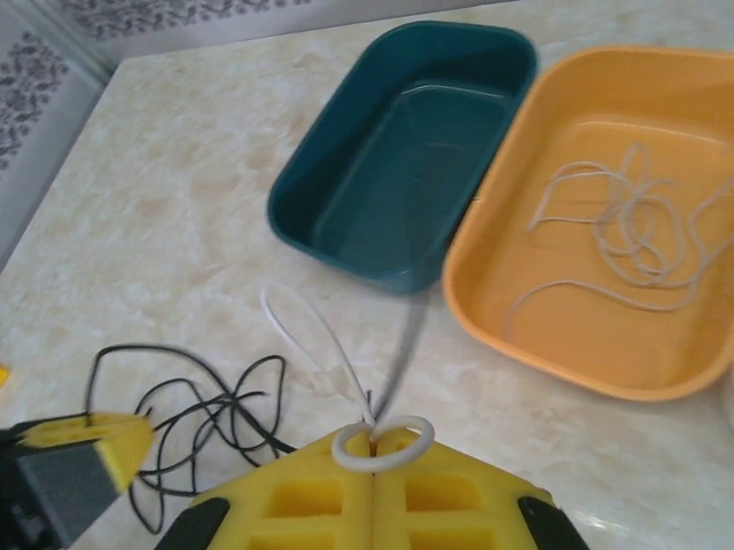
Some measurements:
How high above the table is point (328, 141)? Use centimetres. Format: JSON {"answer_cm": 4.6}
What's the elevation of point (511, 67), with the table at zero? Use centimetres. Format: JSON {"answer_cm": 3.8}
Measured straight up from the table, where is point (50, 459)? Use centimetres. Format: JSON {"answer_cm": 15.8}
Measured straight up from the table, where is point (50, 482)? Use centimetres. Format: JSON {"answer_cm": 15.3}
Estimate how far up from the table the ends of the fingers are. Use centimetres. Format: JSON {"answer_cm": 24.2}
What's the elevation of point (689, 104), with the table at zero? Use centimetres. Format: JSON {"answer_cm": 2.9}
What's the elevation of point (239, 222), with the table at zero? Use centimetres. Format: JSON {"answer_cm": 0.0}
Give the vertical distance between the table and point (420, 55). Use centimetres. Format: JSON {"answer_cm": 3.8}
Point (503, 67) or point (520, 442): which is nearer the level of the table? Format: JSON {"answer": "point (520, 442)"}
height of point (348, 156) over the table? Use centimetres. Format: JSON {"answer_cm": 1.5}
